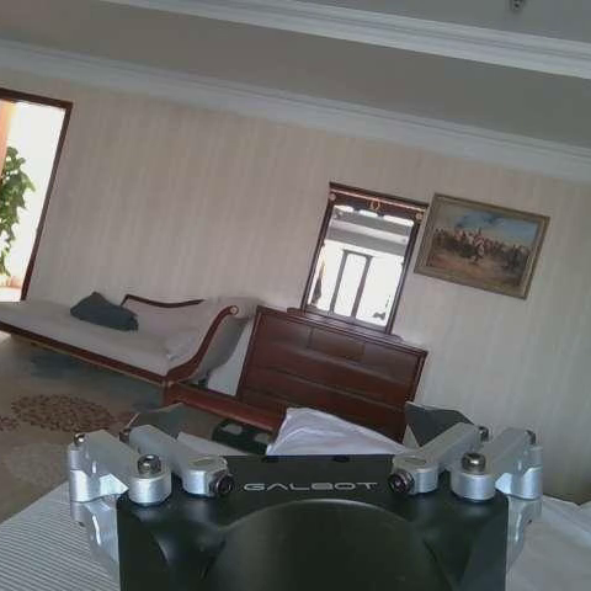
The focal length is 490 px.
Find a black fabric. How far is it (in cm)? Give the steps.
Position in the image: (96, 310)
Opposite edges: (78, 302), (137, 319)
Apparent size = sqrt((137 - 78)^2 + (319 - 302)^2) = 61 px
True size: about 45.6 cm
Distance = focal length * true size / apparent size = 490 * 45.6 / 61 = 366.3 cm
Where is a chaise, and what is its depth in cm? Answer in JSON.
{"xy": [184, 339], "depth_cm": 322.0}
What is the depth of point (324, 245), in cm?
364.8
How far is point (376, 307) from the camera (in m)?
3.585
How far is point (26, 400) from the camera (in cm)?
281.8
